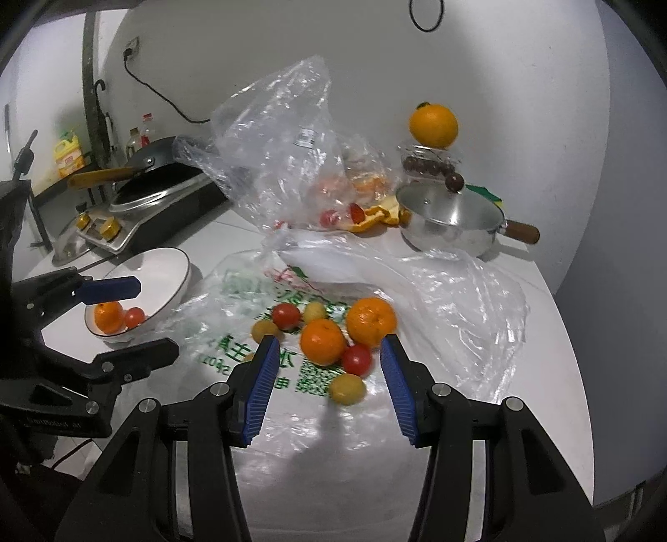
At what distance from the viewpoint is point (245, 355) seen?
224 mm

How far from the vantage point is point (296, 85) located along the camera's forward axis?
0.979 ft

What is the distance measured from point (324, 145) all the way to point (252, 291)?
9.20 inches

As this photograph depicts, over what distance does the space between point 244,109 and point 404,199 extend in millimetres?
263

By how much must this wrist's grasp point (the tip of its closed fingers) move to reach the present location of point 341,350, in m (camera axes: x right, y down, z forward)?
(0.008, 0.026, 0.071)

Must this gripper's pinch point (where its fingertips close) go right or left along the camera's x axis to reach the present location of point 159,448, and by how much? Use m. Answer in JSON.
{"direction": "left", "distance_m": 0.046}

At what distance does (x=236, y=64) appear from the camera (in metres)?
0.491

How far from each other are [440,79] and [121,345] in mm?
733

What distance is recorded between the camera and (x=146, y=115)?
562 mm

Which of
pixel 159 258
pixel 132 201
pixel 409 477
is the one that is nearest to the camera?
pixel 409 477

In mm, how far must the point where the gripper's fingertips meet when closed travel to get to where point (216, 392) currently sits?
70

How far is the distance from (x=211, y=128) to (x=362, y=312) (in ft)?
1.047

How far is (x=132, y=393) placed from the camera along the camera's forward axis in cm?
17.5

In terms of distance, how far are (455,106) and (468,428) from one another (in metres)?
0.614

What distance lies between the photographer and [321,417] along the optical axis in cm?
17.7

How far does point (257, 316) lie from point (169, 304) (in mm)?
100

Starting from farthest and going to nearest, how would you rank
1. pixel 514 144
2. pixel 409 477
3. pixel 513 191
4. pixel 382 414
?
pixel 513 191 > pixel 514 144 > pixel 382 414 > pixel 409 477

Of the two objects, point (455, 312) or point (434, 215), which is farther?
point (434, 215)

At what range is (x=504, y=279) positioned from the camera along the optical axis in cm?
14.7

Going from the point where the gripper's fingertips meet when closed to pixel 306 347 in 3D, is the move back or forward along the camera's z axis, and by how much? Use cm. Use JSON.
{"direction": "forward", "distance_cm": 7.3}

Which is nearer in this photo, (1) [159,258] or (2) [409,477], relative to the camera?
(2) [409,477]

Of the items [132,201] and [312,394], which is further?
[132,201]

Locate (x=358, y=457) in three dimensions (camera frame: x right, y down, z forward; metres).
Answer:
(0.021, 0.133, 0.149)

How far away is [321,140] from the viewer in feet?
1.130

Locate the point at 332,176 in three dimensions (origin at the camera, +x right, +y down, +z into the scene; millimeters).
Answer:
(5, -140, 357)

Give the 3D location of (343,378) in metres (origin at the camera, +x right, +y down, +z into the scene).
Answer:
(0.011, 0.080, 0.182)

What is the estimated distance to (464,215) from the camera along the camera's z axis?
318mm
